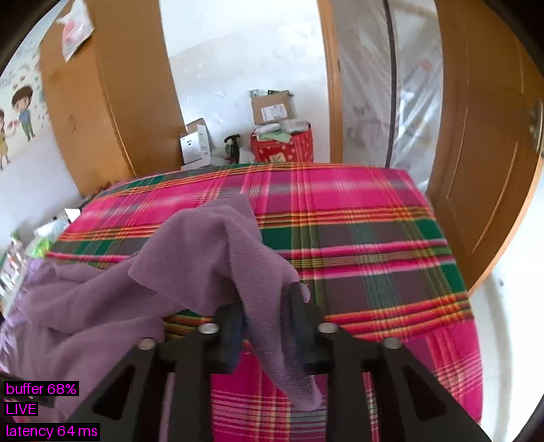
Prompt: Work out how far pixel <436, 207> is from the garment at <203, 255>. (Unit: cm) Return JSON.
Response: {"estimate_cm": 164.0}

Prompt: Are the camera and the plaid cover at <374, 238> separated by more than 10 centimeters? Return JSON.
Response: {"estimate": true}

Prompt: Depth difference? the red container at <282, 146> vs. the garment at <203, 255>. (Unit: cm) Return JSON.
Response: {"estimate_cm": 81.4}

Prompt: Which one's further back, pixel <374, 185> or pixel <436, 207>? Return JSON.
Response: {"estimate": "pixel <436, 207>"}

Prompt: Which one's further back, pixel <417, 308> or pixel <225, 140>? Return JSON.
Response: {"estimate": "pixel <225, 140>"}

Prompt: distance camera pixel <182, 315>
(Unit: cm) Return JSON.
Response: {"estimate_cm": 17.4}

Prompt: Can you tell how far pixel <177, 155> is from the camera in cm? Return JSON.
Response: {"estimate_cm": 122.9}

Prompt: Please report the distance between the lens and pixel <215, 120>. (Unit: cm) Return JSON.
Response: {"estimate_cm": 118.7}

